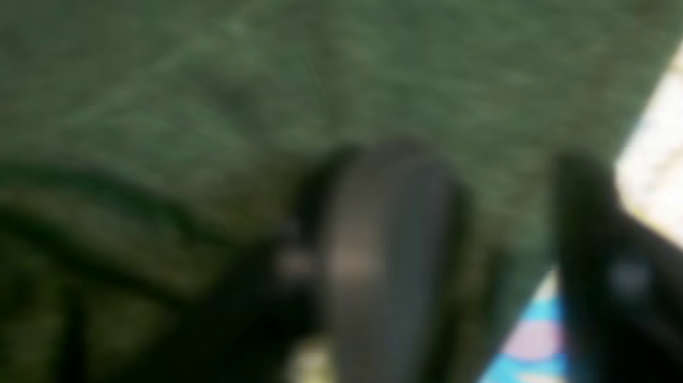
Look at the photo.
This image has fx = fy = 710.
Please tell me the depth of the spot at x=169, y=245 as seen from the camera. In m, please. 0.128 m
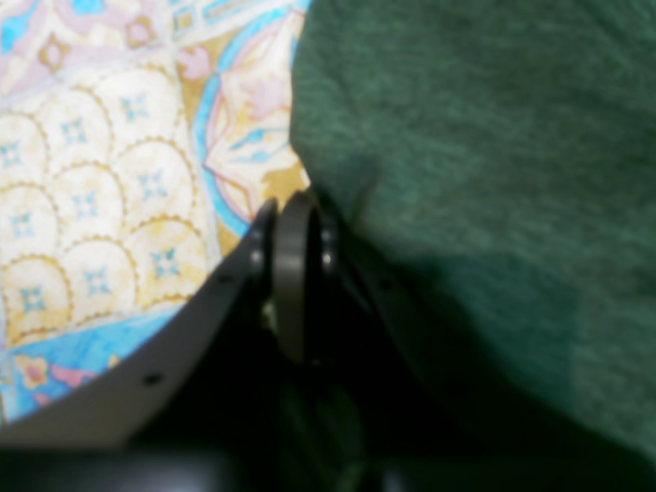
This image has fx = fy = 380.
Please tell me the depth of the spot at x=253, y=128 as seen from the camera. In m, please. 0.119 m
